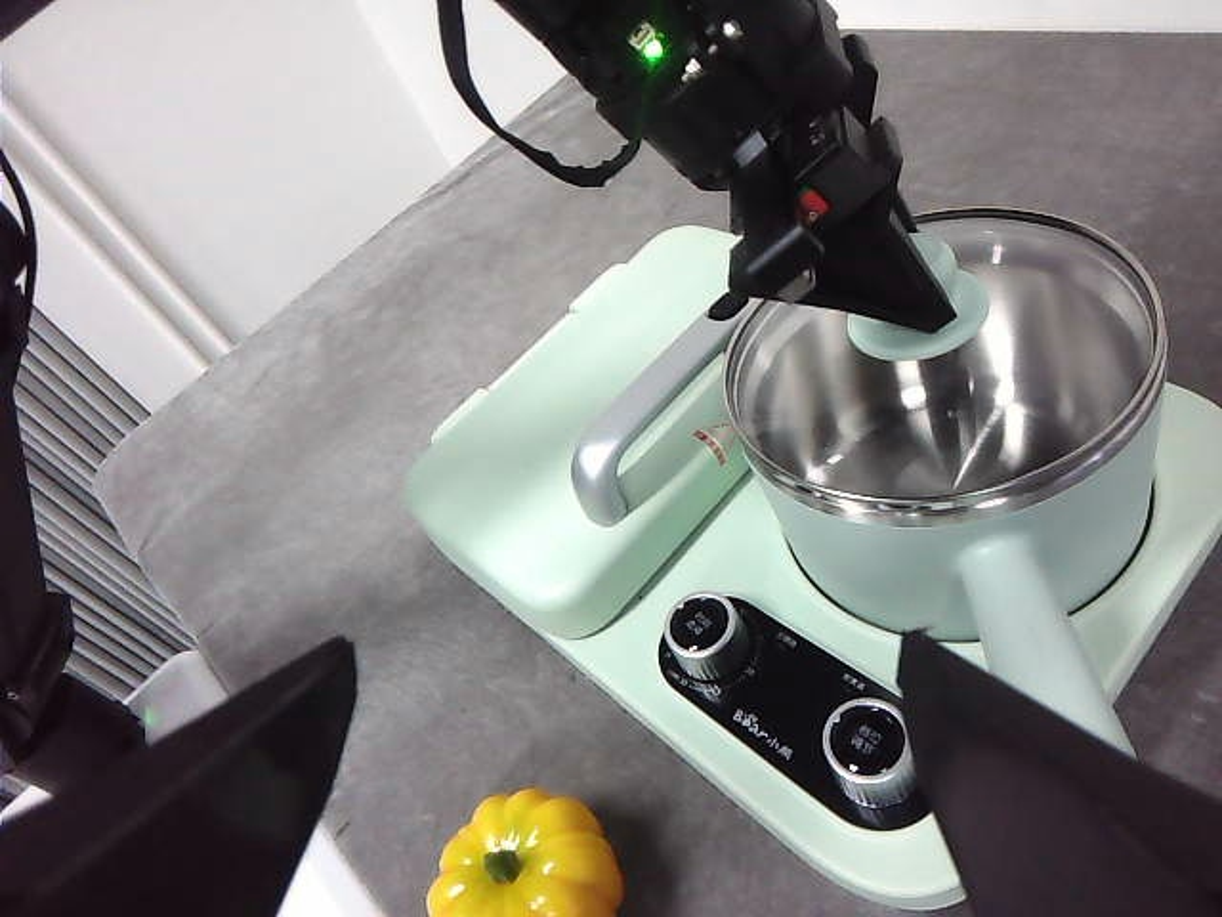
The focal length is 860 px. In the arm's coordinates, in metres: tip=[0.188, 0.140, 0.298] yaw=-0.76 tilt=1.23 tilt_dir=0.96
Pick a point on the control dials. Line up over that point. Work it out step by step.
Control dials: pixel (707, 635)
Where the gripper would land: below the picture
Error right in the picture ≈ -0.044 m
Error up in the picture ≈ 0.147 m
Picture right, in the arm's axes = (cos(yaw), sin(yaw)) = (cos(-0.76), sin(-0.76)) = (0.725, -0.689)
Picture up, in the arm's axes = (-sin(yaw), cos(yaw)) = (0.689, 0.725)
Move = error right × picture right + error up × picture up = -0.044 × (0.725, -0.689) + 0.147 × (0.689, 0.725) = (0.069, 0.137) m
New position = tip + move = (0.188, 0.140) + (0.069, 0.137) = (0.257, 0.277) m
Length of the move = √(0.069² + 0.137²) = 0.153 m
Lined up to begin with (within 0.02 m)? 0.153 ≥ 0.02, so no
